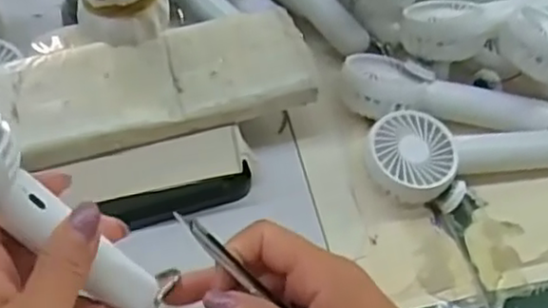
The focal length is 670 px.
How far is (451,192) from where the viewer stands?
1.350 ft

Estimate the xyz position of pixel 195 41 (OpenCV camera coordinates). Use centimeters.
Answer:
(-5.1, -7.3, 43.2)

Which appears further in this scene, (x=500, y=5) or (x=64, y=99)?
(x=500, y=5)

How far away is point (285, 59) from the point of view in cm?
42.5

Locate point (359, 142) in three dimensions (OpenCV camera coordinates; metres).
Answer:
(0.056, -0.008, 0.440)

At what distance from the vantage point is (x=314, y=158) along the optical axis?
0.444 metres

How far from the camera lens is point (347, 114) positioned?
45.4cm

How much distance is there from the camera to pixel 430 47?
438mm

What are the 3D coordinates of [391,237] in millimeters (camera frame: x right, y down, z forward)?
(73, 51, 411)

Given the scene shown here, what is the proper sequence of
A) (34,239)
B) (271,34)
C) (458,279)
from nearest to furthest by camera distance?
1. (34,239)
2. (458,279)
3. (271,34)

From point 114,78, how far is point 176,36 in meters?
0.052

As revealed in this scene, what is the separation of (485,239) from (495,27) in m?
0.137

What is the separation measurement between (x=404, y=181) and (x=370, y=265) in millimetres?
55

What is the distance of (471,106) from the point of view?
1.482 ft

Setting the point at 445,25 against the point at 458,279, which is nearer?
the point at 458,279

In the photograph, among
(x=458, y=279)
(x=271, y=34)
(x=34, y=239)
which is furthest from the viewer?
(x=271, y=34)

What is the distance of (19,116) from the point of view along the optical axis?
1.264ft

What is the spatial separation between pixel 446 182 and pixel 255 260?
5.73 inches

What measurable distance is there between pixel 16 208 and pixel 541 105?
33.9cm

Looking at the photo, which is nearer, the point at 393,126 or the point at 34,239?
the point at 34,239

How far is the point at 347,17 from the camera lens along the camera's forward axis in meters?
0.485

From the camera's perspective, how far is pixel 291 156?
0.449 metres
